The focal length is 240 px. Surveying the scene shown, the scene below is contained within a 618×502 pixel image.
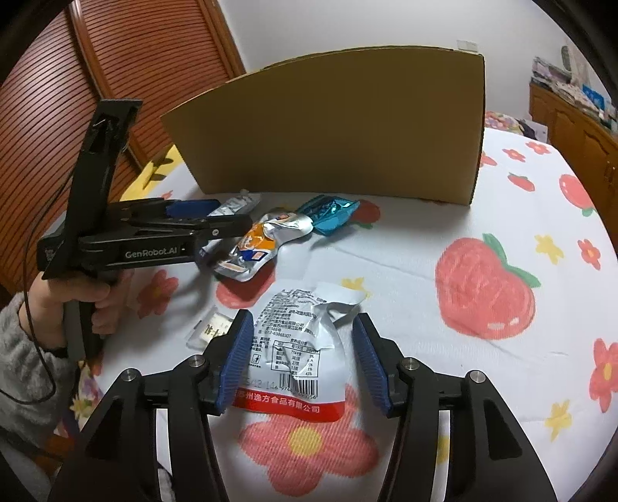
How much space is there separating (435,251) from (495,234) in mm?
57

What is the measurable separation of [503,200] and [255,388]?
237 millimetres

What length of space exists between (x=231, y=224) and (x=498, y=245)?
202mm

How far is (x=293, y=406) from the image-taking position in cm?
9.9

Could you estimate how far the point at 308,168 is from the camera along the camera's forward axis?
197 mm

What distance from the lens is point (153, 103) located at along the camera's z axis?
0.631 m

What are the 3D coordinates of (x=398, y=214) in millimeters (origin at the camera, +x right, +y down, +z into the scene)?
(75, -32, 173)

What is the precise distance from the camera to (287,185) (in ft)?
0.734

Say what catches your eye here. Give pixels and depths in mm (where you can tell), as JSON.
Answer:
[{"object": "small clear packet", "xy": [211, 326]}, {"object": "teal foil packet", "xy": [328, 212], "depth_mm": 166}, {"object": "red bottom band", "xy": [293, 406]}, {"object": "cluttered wooden cabinet", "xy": [572, 116]}, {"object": "wooden slatted door", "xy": [58, 116]}, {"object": "tall cardboard box", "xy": [340, 128], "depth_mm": 153}]

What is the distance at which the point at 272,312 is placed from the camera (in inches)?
4.79

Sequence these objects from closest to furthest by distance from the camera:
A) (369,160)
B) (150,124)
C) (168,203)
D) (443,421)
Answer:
(443,421) < (369,160) < (168,203) < (150,124)

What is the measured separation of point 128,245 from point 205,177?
174mm

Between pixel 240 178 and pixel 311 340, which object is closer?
pixel 311 340

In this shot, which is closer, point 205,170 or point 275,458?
point 275,458

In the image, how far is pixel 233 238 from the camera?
199 mm

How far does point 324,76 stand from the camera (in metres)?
0.123

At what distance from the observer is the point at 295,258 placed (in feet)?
0.561

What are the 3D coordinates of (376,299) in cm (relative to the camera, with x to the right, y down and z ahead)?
(4.3, 2.5, 13.3)
